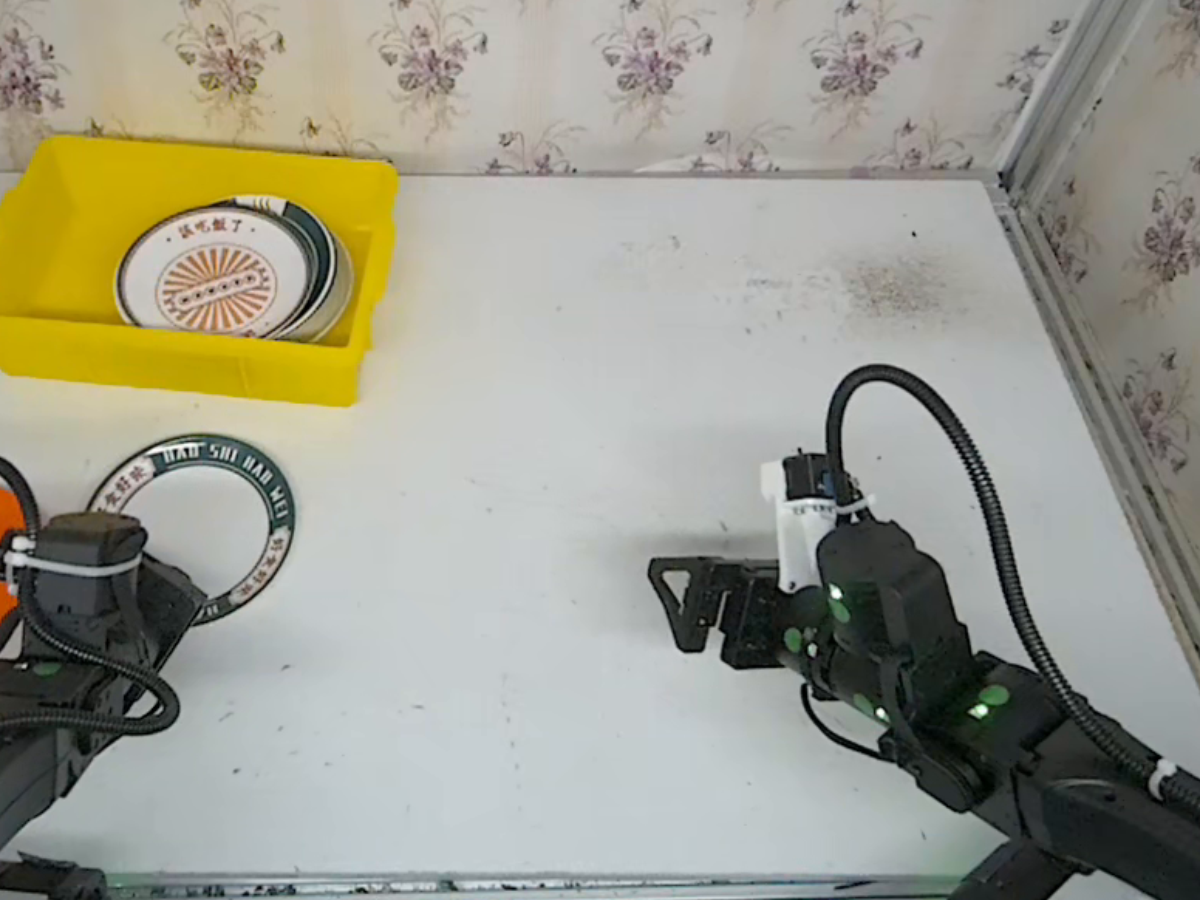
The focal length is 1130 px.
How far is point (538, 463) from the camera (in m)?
0.995
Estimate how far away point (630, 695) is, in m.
0.878
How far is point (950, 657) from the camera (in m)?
0.649
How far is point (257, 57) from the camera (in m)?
1.190
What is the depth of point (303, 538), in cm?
97.3
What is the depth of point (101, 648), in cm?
68.3
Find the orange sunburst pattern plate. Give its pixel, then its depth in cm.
(221, 271), 108.0 cm
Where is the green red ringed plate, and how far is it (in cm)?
(325, 300), 106.7 cm
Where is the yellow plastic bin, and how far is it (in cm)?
(54, 245), 116.7 cm
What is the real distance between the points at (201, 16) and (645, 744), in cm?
79.6
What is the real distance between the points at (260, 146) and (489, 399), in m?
0.398
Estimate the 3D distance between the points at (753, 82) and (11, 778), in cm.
97.1
